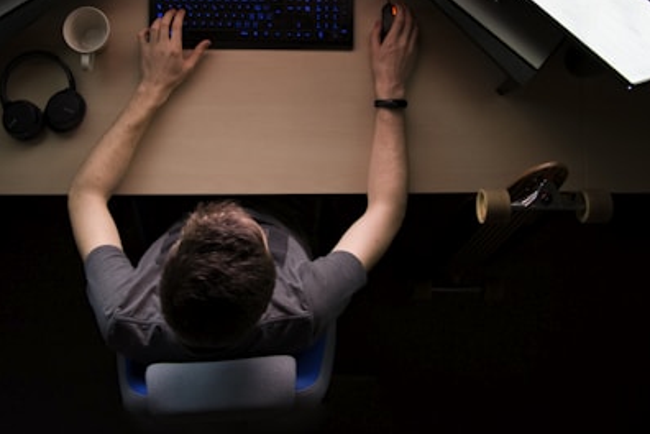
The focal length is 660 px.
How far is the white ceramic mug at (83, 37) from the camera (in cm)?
134.0
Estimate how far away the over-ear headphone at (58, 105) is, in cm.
132.6
